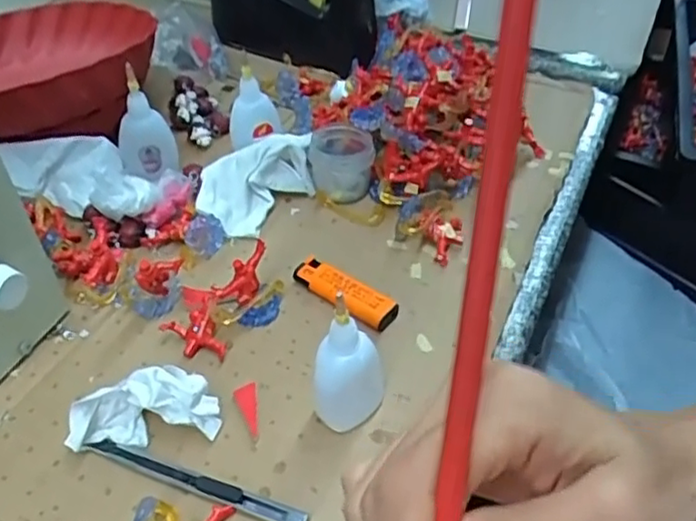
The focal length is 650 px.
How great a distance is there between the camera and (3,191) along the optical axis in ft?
1.265

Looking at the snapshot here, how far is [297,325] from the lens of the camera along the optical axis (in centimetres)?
46.2

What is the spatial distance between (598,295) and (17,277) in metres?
0.656

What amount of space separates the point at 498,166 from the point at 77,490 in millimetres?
333

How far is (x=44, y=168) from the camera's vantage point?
54.4 cm

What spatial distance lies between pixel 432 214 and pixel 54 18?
478 mm

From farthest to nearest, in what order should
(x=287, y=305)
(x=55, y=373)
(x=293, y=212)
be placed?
(x=293, y=212)
(x=287, y=305)
(x=55, y=373)

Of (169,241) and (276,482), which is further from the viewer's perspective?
(169,241)

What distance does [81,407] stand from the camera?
1.257 ft

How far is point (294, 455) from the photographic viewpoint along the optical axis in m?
0.390

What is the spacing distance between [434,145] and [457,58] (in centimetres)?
16.5

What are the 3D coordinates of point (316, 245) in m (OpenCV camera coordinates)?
(-0.025, -0.012, 0.530)

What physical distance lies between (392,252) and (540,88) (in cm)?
29.7

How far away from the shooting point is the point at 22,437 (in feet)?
1.314

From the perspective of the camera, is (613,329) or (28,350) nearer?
(28,350)

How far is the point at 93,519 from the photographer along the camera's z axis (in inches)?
14.32

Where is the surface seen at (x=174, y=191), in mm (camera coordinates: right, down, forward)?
(-141, -57, 534)

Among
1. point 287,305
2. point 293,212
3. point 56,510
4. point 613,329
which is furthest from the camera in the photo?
point 613,329

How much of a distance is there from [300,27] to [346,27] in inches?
2.27

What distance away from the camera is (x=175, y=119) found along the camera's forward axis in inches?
25.26

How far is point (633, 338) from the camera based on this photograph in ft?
2.490

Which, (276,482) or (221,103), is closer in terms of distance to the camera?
(276,482)

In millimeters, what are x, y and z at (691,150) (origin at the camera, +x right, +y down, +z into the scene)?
(393, -126, 749)
